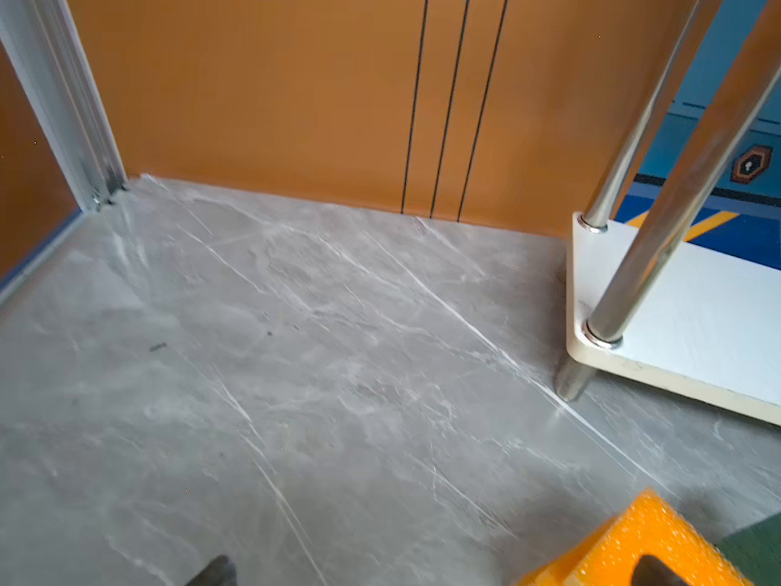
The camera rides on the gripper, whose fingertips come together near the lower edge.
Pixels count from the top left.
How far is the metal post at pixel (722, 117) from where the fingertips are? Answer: 235 mm, roughly.
